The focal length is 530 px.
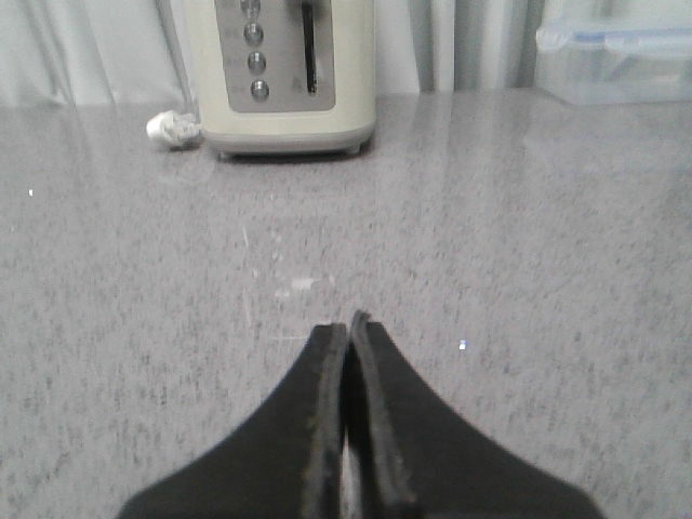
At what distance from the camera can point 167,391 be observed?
0.687 feet

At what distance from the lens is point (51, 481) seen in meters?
0.174

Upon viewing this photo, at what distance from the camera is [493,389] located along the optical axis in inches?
8.03

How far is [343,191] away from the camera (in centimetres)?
38.5

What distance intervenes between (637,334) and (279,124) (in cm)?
29.0

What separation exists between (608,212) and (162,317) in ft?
0.896

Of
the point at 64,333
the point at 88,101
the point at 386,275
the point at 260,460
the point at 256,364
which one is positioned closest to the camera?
the point at 260,460

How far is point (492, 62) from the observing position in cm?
66.3

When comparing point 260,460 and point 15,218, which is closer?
point 260,460

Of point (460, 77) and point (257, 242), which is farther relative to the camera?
point (460, 77)

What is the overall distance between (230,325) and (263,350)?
2.5 centimetres

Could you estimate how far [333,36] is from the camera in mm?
392

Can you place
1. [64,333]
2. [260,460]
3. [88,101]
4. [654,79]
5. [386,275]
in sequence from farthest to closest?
[88,101], [654,79], [386,275], [64,333], [260,460]

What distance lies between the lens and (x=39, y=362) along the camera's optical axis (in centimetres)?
22.8

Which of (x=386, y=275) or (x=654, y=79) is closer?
(x=386, y=275)

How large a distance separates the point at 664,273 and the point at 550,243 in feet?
0.188

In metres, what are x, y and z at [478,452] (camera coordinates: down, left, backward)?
(0.028, -0.017, -0.069)

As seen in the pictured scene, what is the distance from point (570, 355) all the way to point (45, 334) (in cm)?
23.1

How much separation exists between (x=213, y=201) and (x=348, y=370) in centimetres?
28.9

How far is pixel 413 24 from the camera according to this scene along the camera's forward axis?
63.7 cm

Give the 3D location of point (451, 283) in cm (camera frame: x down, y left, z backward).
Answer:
(2.5, -5.3, -27.1)

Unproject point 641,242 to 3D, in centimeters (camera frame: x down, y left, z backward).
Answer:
(0.4, -16.7, -30.3)

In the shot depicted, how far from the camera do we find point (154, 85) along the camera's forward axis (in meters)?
0.654
